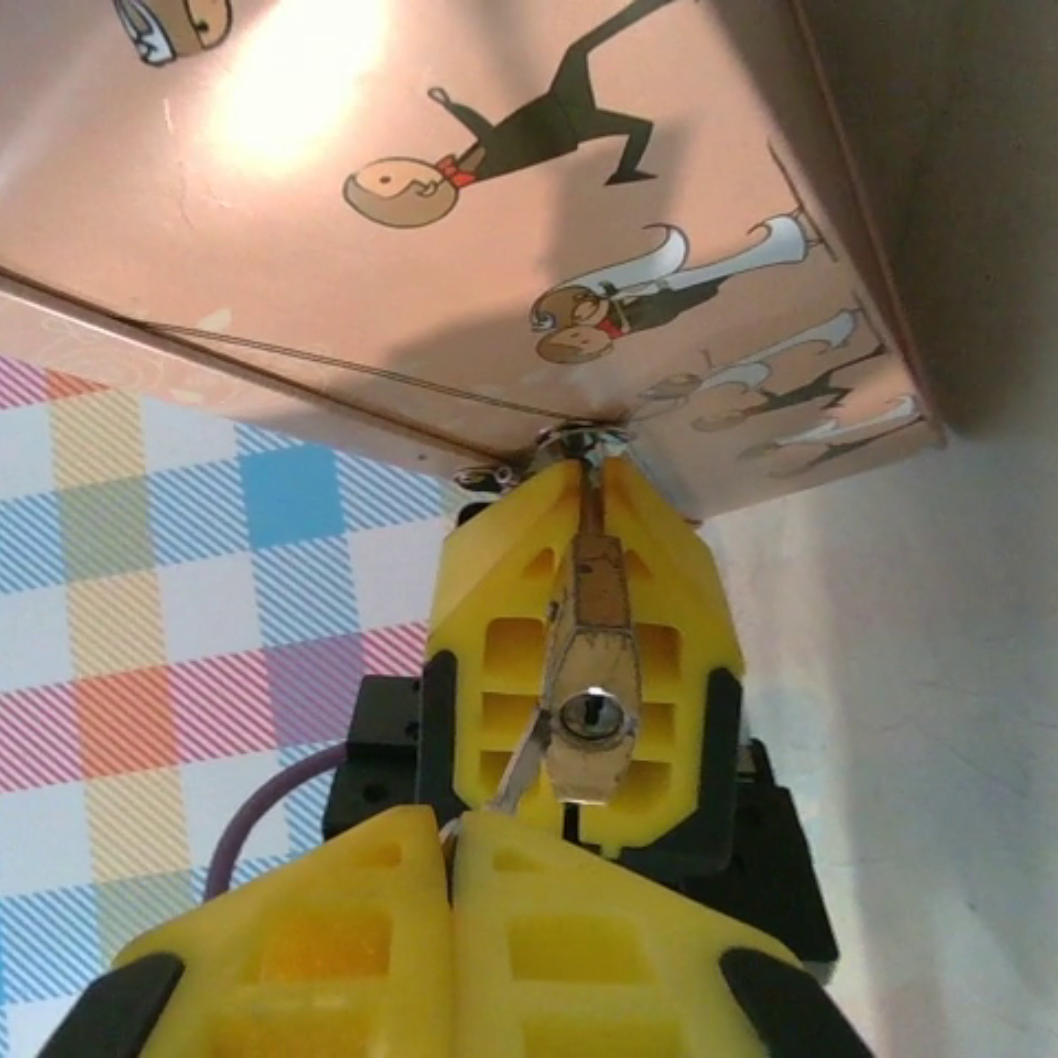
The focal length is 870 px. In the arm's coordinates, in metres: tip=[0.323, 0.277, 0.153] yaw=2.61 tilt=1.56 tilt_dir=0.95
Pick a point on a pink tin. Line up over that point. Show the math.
Pink tin: at (358, 199)
Spot straight below the gripper: right of the image
Offset right in the image ≈ -0.067 m
Offset up in the image ≈ -0.027 m
Image right, in the arm's axes = (cos(yaw), sin(yaw)) = (cos(2.61), sin(2.61)) = (-0.862, 0.507)
Image up, in the arm's axes = (-sin(yaw), cos(yaw)) = (-0.507, -0.862)
Move = offset right · image right + offset up · image up = -0.067 · (-0.862, 0.507) + (-0.027) · (-0.507, -0.862) = (0.071, -0.011) m
Goal = tip + move = (0.323, 0.277) + (0.071, -0.011) = (0.394, 0.266) m
Length of the move = √(0.071² + (-0.011)²) = 0.072 m
Lined up already (within 0.02 m)? 0.072 ≥ 0.02, so no
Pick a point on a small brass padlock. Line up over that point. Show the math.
Small brass padlock: at (591, 662)
Spot straight below the gripper: right of the image
Offset right in the image ≈ -0.006 m
Offset up in the image ≈ -0.028 m
Image right, in the arm's axes = (cos(yaw), sin(yaw)) = (cos(2.61), sin(2.61)) = (-0.862, 0.507)
Image up, in the arm's axes = (-sin(yaw), cos(yaw)) = (-0.507, -0.862)
Move = offset right · image right + offset up · image up = -0.006 · (-0.862, 0.507) + (-0.028) · (-0.507, -0.862) = (0.019, 0.021) m
Goal = tip + move = (0.323, 0.277) + (0.019, 0.021) = (0.342, 0.298) m
Length of the move = √(0.019² + 0.021²) = 0.028 m
Lined up already (within 0.02 m)? 0.028 ≥ 0.02, so no
